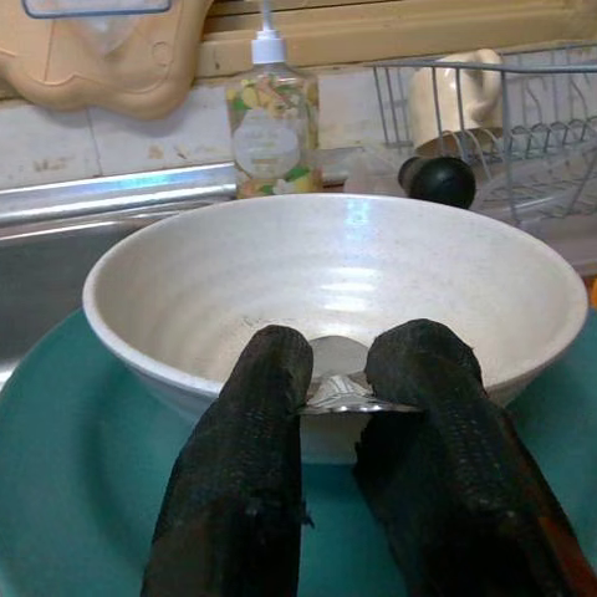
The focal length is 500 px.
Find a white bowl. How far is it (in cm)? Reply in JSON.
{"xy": [327, 264], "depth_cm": 24.3}
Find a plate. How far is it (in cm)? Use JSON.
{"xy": [78, 450], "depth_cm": 16.7}
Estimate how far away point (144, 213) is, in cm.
49.6
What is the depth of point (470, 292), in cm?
20.5
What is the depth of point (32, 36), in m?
0.474
